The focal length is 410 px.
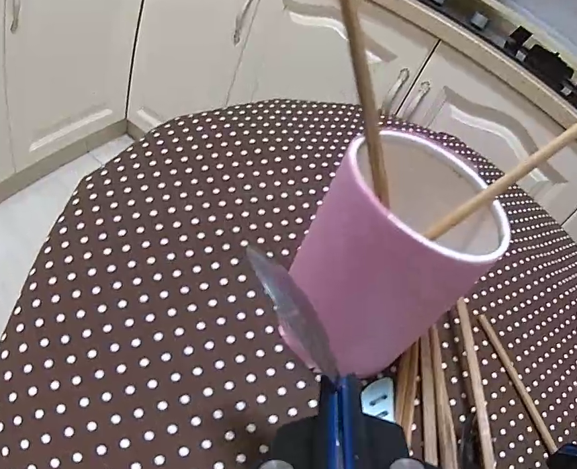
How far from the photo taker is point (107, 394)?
170mm

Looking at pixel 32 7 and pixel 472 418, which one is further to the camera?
pixel 32 7

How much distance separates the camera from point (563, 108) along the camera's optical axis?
59.2cm

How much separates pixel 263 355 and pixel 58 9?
40.34 inches

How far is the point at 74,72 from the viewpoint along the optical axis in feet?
3.247

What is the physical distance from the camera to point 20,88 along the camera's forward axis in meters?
0.852

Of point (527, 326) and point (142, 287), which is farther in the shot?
point (527, 326)

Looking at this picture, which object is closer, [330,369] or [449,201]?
[330,369]

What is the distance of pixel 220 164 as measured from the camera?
11.87 inches

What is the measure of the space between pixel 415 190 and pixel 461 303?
9.7 centimetres

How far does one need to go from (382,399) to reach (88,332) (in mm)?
159

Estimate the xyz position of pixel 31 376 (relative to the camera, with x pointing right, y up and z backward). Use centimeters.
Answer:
(-12.5, -6.2, -16.1)

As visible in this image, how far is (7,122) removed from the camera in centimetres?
88.0

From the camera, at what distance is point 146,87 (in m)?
1.175

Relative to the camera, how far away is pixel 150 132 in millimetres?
308

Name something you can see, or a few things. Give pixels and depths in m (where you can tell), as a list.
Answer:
- brown polka-dot tablecloth (143,265): 0.224 m
- cup (398,252): 0.150 m
- metal spoon (294,309)

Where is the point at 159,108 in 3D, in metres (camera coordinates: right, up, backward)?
(-0.398, 0.390, -1.188)

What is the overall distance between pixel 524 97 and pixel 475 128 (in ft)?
0.389
